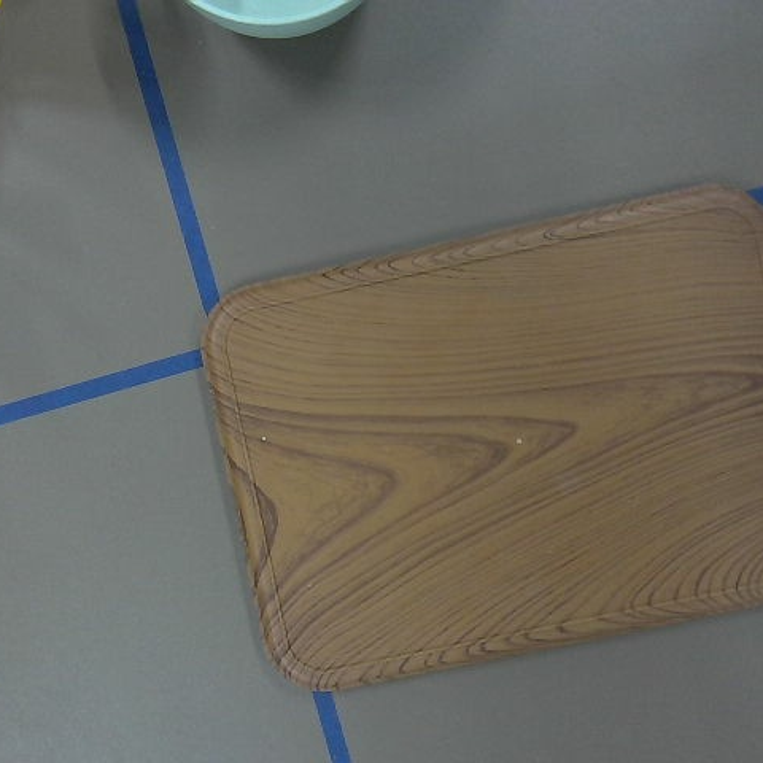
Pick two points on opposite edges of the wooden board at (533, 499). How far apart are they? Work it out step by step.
Real size: about 20.9 cm
Edge pixels: (477, 239), (564, 642)
Size in pixels = sqrt((564 - 477)^2 + (642 - 239)^2) = 412 px
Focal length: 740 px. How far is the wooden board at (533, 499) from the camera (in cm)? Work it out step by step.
Distance = focal length * real size / size in pixels = 740 * 20.9 / 412 = 37.5 cm
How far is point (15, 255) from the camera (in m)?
0.399
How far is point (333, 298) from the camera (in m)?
0.380
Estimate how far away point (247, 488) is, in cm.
38.2
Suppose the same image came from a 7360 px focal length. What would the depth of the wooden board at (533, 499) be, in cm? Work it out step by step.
Distance = focal length * real size / size in pixels = 7360 * 20.9 / 412 = 373.4 cm
